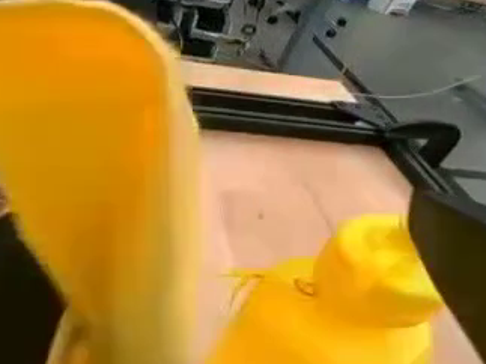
Q: How far does the hand have to reach forward to get level with the yellow bottle near <328, 340>, in cm?
A: 4.0 cm
Q: Can you see if the yellow bottle near <328, 340> is left of the fingertips? True or false?
A: false
Q: Which one, up or down in the camera frame, makes the tool point straight at the yellow bottle near <328, 340>?
A: down
